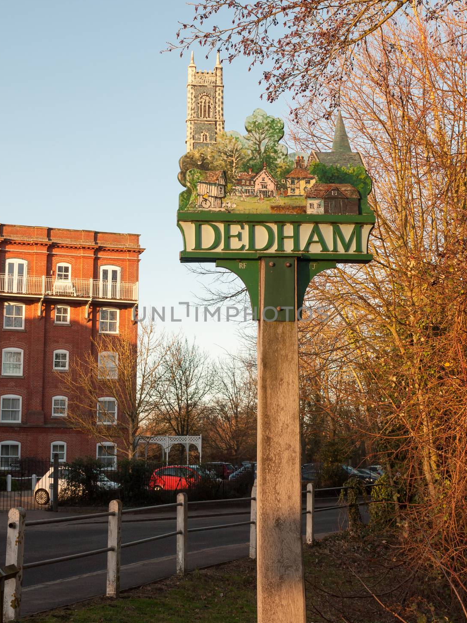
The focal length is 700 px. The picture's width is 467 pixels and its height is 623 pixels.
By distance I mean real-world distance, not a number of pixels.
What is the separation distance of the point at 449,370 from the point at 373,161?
678 centimetres

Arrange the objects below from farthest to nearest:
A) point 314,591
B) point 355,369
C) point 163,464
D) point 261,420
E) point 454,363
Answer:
point 163,464
point 355,369
point 314,591
point 454,363
point 261,420

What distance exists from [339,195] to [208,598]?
245 inches

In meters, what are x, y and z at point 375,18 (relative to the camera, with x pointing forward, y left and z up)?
(6.58, -1.33, 2.75)

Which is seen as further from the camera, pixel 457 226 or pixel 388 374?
pixel 388 374

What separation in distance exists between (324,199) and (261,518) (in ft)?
6.21

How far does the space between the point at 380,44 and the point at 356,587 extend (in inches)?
367

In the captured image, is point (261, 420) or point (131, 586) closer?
point (261, 420)

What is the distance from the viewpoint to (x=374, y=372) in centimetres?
1170

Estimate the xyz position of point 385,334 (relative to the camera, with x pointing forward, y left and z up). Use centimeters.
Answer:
(1262, -273, -42)

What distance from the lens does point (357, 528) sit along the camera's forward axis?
14028 millimetres

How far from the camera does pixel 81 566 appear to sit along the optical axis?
443 inches

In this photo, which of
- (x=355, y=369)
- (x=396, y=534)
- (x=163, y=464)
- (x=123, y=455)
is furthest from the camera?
(x=123, y=455)

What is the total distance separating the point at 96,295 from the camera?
40.3 meters

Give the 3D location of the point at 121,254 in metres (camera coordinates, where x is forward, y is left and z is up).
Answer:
(41.87, 6.68, 3.38)

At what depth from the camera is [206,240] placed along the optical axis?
417cm

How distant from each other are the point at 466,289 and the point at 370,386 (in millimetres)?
5465

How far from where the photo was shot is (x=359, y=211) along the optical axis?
4251 millimetres

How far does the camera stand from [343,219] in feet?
13.8

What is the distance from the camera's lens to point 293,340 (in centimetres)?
401

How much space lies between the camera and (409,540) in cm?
677

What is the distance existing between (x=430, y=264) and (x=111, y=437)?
89.4 feet
